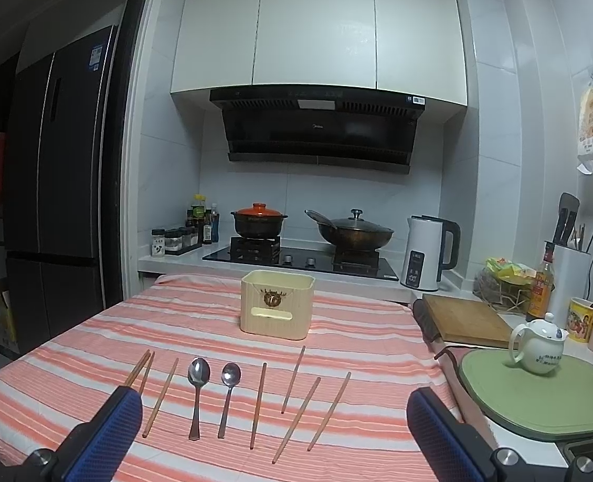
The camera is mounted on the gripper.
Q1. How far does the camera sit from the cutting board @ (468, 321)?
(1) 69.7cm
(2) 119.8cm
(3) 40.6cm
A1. (1) 69.7cm

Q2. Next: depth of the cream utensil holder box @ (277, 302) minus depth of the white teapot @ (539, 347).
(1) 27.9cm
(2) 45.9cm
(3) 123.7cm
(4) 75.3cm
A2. (1) 27.9cm

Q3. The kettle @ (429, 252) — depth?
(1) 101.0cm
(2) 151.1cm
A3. (1) 101.0cm

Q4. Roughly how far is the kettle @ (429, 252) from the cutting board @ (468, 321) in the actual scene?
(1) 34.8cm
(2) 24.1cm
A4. (1) 34.8cm

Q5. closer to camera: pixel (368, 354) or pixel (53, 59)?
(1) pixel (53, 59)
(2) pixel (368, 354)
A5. (2) pixel (368, 354)

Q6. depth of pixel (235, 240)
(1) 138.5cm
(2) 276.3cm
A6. (1) 138.5cm

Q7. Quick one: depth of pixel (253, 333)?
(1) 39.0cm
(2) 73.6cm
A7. (2) 73.6cm

